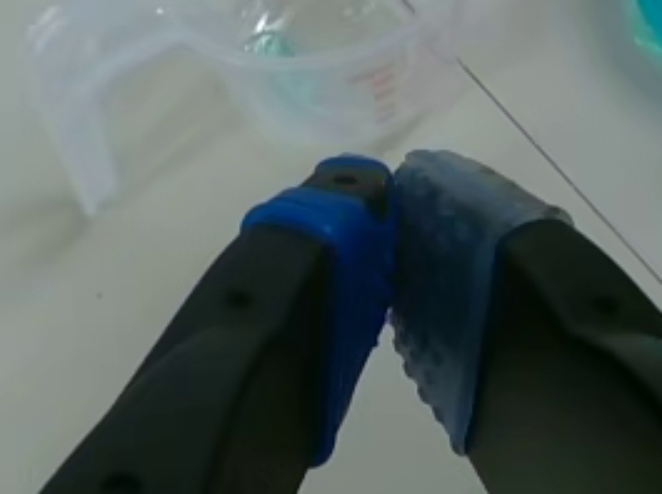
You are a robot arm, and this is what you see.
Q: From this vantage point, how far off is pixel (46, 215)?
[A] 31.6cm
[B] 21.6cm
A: A
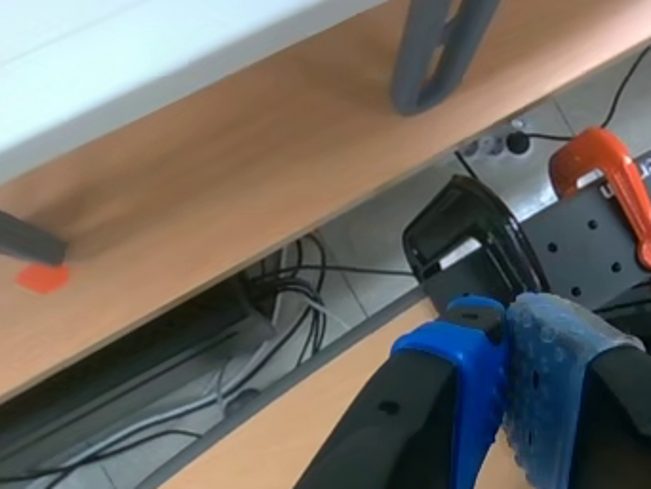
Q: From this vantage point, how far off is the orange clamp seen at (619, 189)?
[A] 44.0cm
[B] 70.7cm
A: A
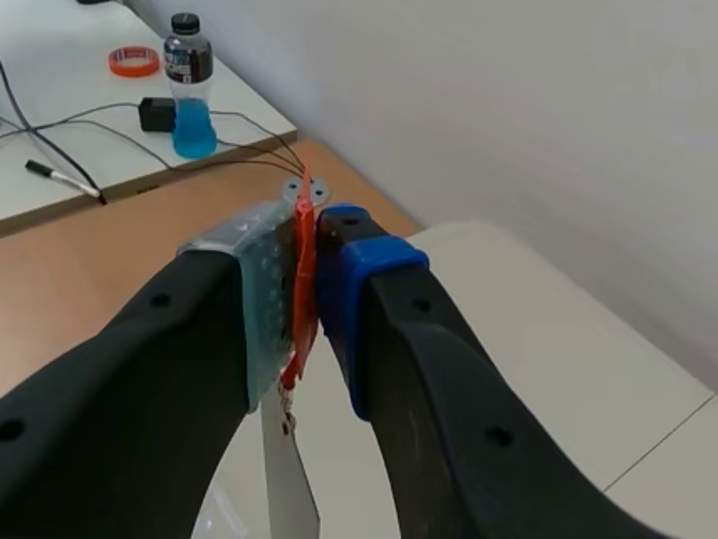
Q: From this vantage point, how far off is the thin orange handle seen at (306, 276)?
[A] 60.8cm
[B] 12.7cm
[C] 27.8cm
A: B
